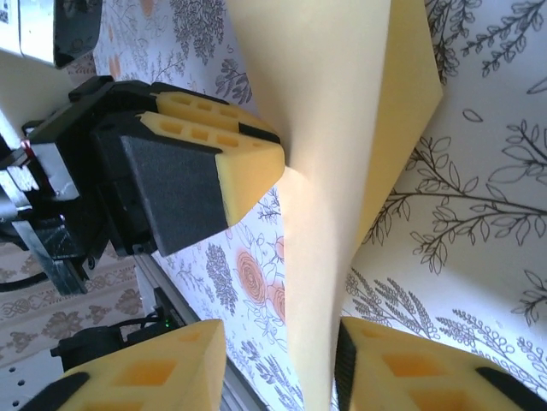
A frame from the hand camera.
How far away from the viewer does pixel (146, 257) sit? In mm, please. About 575 millimeters from the camera.
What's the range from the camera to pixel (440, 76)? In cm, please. About 9.4 centimeters from the camera.
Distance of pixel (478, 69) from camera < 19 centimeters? Yes
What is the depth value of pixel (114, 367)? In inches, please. Close to 2.5 inches.
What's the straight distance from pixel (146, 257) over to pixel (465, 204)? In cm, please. 56.2 centimeters or so.
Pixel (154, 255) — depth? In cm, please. The camera is 51.1 centimeters from pixel (154, 255).
